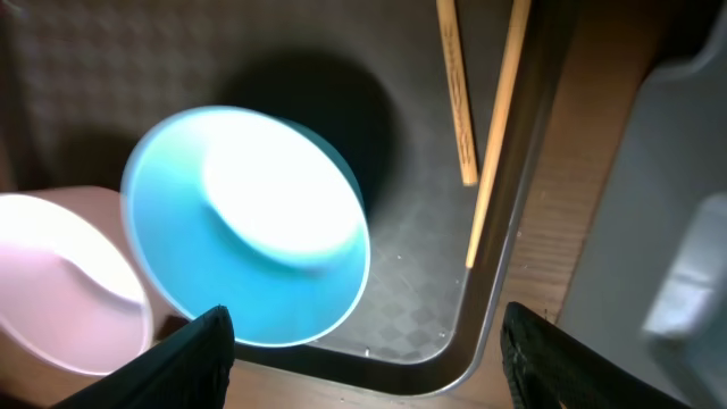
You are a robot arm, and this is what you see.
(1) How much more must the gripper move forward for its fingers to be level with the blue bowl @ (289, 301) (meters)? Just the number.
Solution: 0.085
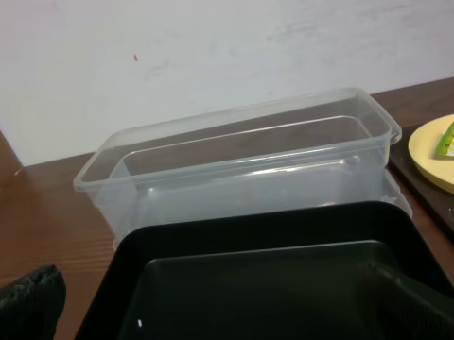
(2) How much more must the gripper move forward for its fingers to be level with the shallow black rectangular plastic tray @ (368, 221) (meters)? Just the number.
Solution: 0.162
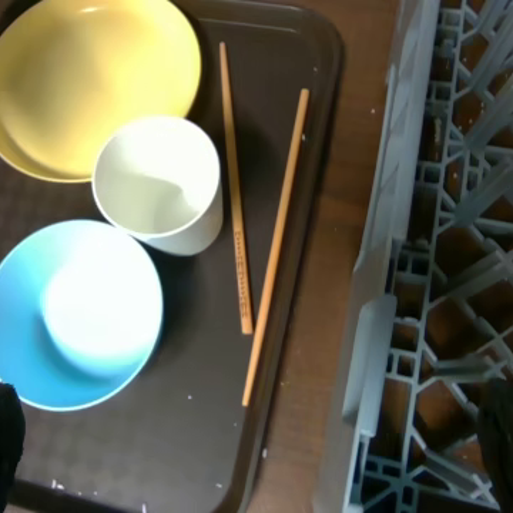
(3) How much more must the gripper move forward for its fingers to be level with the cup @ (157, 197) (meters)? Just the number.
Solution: 0.258
